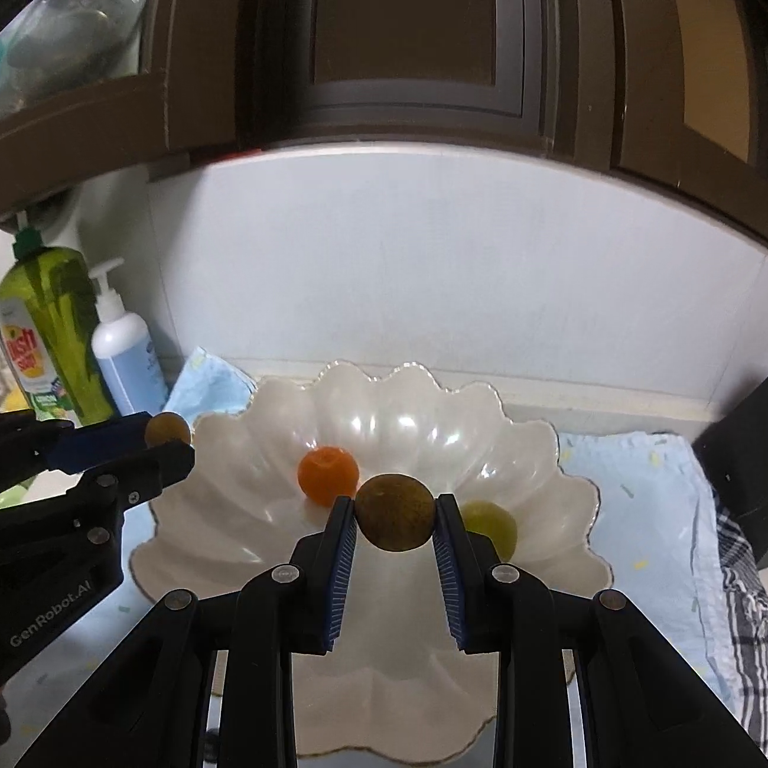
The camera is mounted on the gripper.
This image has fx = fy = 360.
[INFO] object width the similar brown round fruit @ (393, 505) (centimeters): 2.4
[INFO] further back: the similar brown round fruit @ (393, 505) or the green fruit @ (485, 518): green fruit
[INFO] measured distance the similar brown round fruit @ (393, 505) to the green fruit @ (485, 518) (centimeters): 12.2
